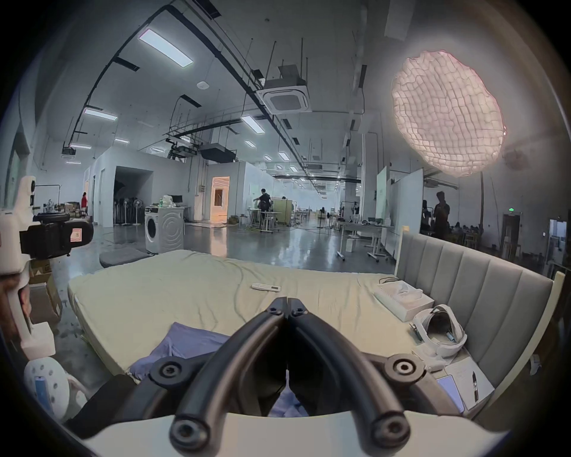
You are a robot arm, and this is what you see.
Depth comparison of the spot at (220,214) and the spot at (394,266): the farther is the spot at (220,214).
In the comparison between the spot at (310,253) and the spot at (199,163), the closer to the camera is the spot at (310,253).
In camera coordinates, the spot at (298,198) has a depth of 7.33 m.
The range from the camera to the spot at (326,167) is 7.28 m.
The spot at (300,161) sits 7.48 m from the camera.
